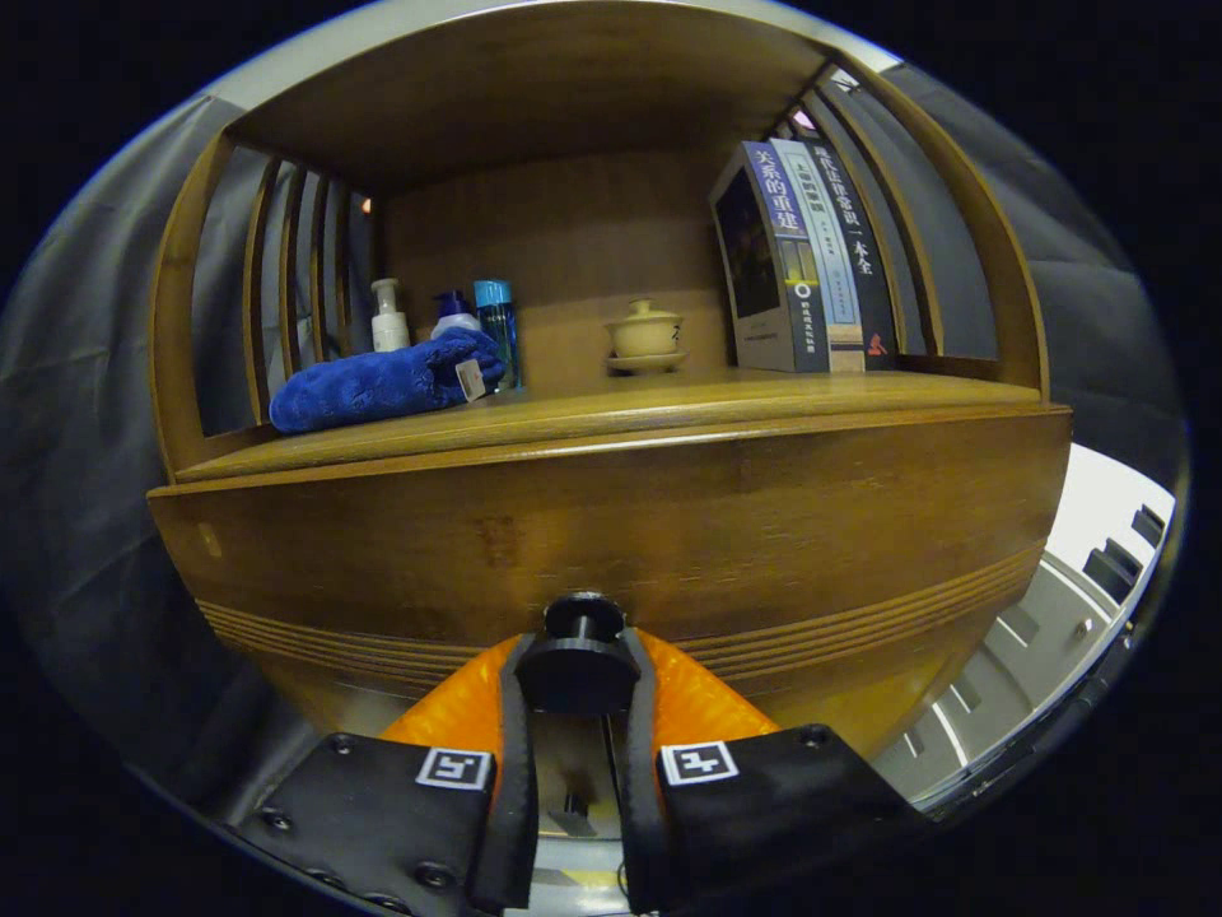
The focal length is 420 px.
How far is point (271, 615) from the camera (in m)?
0.165
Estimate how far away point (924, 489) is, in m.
0.123
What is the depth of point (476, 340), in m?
0.361
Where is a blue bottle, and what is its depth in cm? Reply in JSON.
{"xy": [497, 313], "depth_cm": 42.4}
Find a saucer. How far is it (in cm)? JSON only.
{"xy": [638, 364], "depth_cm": 37.7}
